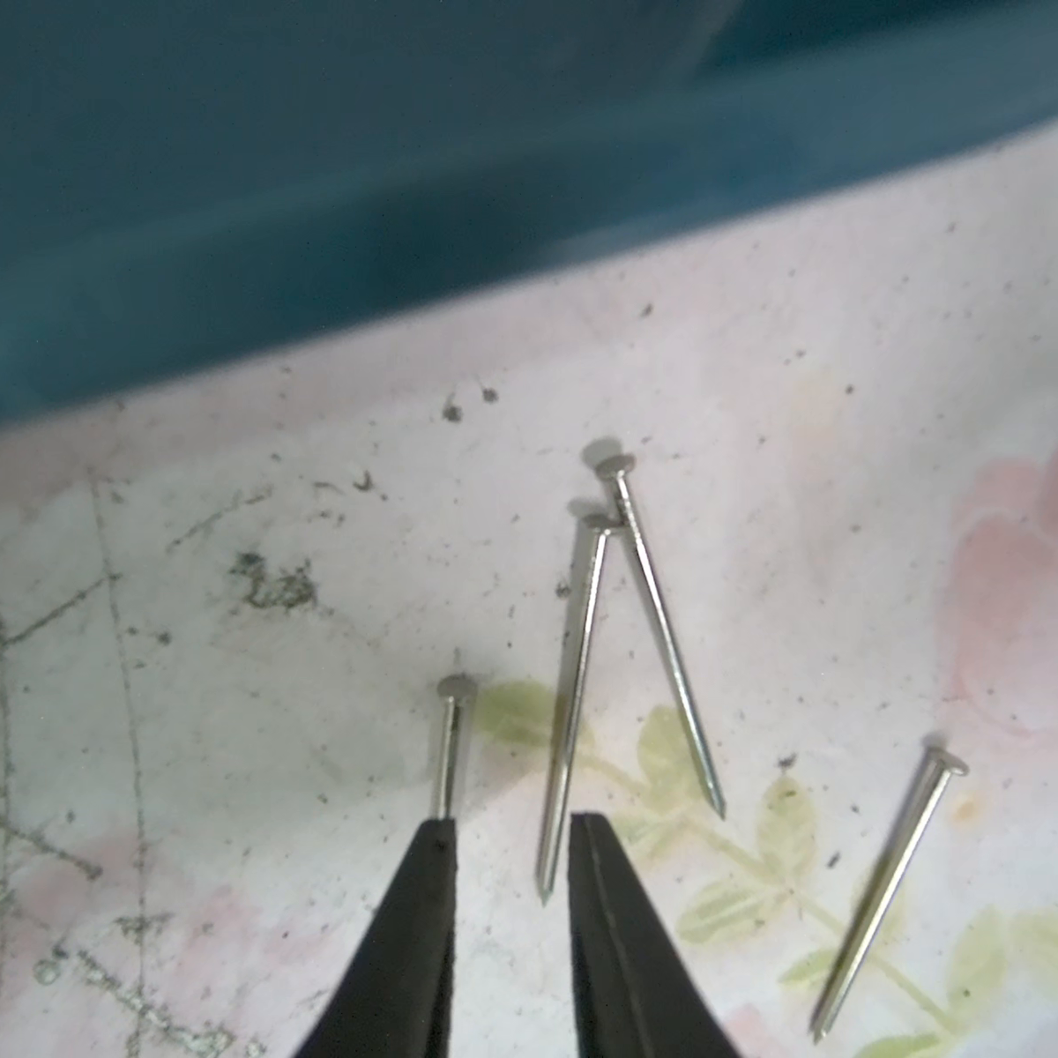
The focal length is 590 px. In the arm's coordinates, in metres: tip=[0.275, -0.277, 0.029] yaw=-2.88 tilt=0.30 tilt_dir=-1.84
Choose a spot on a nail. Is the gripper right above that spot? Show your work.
Nail: pixel (615, 465)
Spot straight below the gripper: (503, 785)
Gap right in the picture ≈ 0.019 m
Gap up in the picture ≈ 0.057 m
Picture right, in the arm's axes = (cos(yaw), sin(yaw)) = (cos(-2.88), sin(-2.88)) = (-0.966, -0.259)
Picture up, in the arm's axes = (-sin(yaw), cos(yaw)) = (0.259, -0.966)
Move = gap right × picture right + gap up × picture up = 0.019 × (-0.966, -0.259) + 0.057 × (0.259, -0.966) = (-0.004, -0.060) m
Goal = tip + move = (0.275, -0.277) + (-0.004, -0.060) = (0.271, -0.337) m
Length of the move = √((-0.004)² + (-0.060)²) = 0.060 m
Lined up (within 0.02 m)? 0.060 ≥ 0.02, so no
